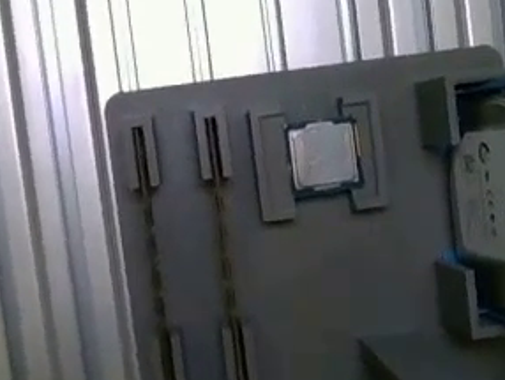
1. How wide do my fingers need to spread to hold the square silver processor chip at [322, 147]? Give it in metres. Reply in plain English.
Width-wise, the square silver processor chip at [322, 147] comes in at 0.033 m.
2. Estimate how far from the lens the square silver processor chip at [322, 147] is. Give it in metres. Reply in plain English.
The depth of the square silver processor chip at [322, 147] is 0.347 m.
